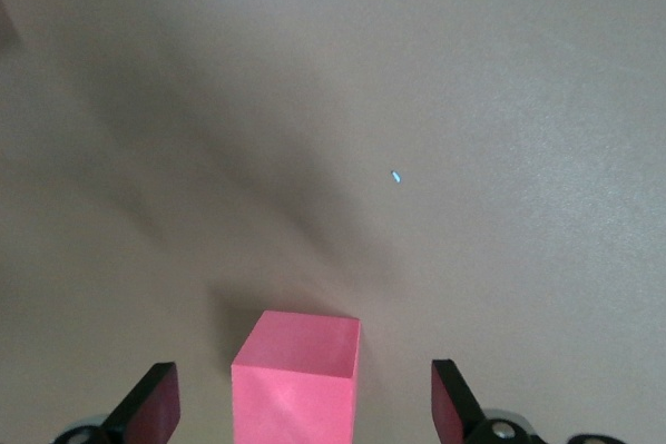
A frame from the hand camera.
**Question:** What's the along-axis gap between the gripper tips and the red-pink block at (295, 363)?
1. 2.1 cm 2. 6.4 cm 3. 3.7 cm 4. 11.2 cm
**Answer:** 3

